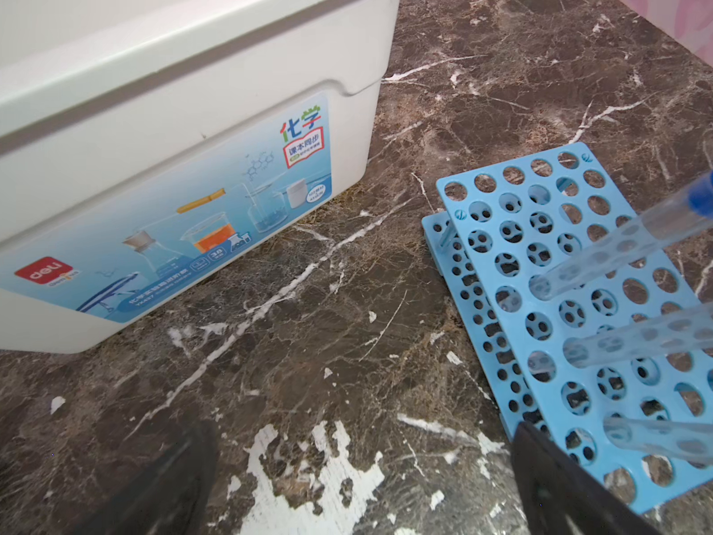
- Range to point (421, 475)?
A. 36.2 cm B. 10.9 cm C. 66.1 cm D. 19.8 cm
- D
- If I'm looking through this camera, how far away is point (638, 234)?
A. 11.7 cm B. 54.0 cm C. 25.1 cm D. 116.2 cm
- A
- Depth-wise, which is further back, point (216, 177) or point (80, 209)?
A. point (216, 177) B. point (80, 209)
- A
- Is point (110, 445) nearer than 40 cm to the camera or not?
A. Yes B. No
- A
